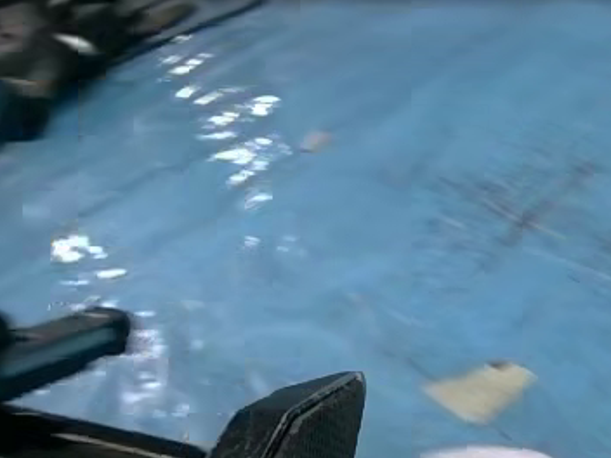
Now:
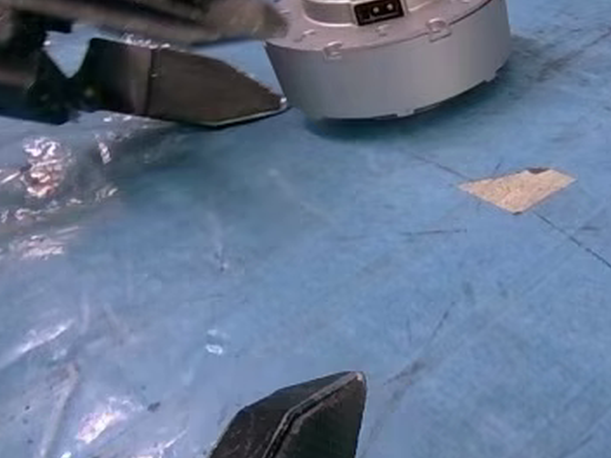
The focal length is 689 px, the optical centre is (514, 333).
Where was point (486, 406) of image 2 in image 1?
out of view
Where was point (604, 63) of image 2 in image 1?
[572, 216]
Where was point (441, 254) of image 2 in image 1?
out of view
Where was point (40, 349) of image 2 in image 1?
out of view
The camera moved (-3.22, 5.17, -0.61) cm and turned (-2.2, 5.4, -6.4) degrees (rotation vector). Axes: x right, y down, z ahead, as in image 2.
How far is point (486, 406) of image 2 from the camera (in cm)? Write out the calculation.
In image 1: out of view, so can't triangulate
Depth: about 15.2 cm
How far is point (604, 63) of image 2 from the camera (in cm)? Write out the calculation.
In image 1: (572, 216)
Lens distortion: small
Corrected for the turn = (572, 216) rotated by (2.2, -5.4, 6.4) degrees = (521, 193)
Shift in y = 193 - 63 = 130 px
Pixels from centre = 193 - 333 = -140 px
Depth = (focal length * move down - pixels from centre * move ahead) / shift = (689 * 5.17 - (-140) * (-0.61)) / 130 = (3562.13 - 85.4) / 130 = 3476.73 / 130 = 26.7 cm
